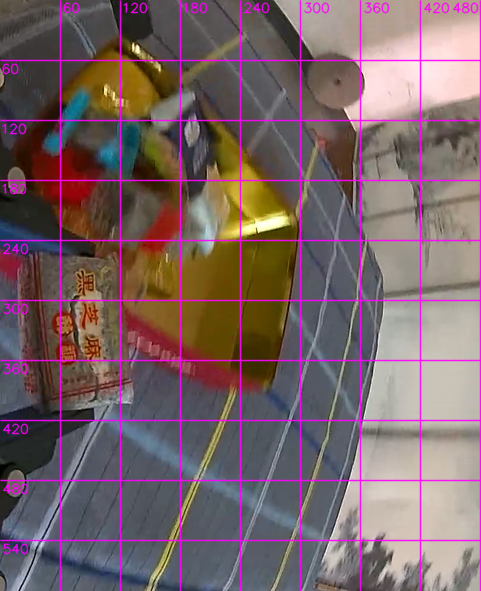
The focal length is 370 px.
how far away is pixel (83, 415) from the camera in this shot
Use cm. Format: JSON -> {"value_cm": 9.7}
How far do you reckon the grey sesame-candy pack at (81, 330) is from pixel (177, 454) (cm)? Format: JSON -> {"value_cm": 18.9}
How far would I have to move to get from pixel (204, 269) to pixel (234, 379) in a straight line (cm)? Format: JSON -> {"value_cm": 9.9}
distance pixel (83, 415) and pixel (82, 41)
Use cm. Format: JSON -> {"value_cm": 28.1}
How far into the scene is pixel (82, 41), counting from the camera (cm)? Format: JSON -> {"value_cm": 22.0}
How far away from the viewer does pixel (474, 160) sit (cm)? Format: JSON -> {"value_cm": 139.6}
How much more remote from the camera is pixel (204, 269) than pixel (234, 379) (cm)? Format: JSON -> {"value_cm": 5.4}
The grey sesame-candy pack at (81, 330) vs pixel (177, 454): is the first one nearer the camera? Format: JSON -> {"value": true}
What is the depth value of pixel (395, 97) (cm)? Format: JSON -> {"value_cm": 249.2}
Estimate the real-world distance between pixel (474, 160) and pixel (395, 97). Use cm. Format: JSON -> {"value_cm": 148.0}
